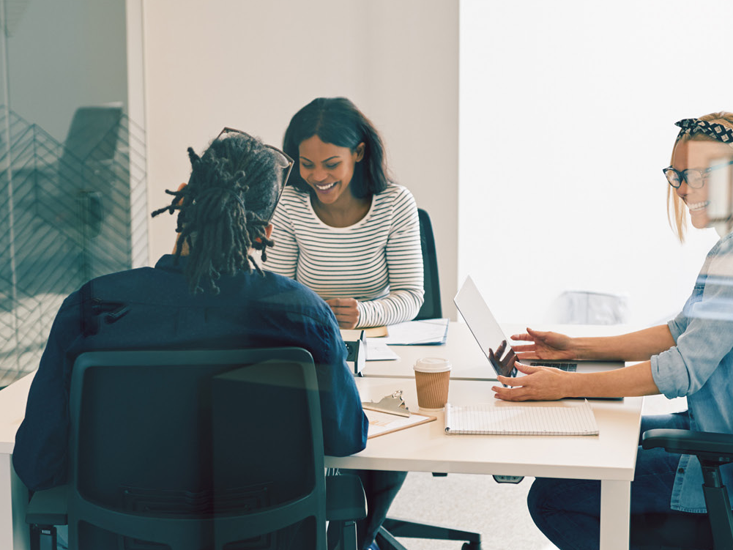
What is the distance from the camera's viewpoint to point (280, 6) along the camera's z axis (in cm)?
420

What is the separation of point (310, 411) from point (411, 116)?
2.30 m

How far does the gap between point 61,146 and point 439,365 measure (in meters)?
2.11

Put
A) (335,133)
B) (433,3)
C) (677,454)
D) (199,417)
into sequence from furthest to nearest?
(433,3), (335,133), (677,454), (199,417)

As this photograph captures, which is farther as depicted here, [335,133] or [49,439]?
[335,133]

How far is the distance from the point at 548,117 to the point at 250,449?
187 centimetres

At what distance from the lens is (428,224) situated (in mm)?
3262

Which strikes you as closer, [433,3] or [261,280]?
[261,280]

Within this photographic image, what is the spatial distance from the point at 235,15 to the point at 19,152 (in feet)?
2.87

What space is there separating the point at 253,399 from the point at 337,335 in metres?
0.18

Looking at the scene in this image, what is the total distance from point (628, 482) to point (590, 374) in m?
0.25

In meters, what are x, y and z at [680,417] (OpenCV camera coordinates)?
(0.59, 0.27, 2.53)

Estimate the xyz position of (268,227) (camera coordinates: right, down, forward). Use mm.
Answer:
(-162, -78, 2161)

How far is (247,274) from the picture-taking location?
1985 millimetres

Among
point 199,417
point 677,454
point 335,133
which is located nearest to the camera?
point 199,417

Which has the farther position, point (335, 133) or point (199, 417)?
point (335, 133)

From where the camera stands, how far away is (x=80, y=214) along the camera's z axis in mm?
4150

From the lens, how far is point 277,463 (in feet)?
6.32

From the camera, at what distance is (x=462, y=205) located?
4060 mm

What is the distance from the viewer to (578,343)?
2.64 metres

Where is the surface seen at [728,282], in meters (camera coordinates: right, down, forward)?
(0.61, 0.01, 2.28)

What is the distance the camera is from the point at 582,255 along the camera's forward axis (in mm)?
3373

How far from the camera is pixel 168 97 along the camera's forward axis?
4415mm
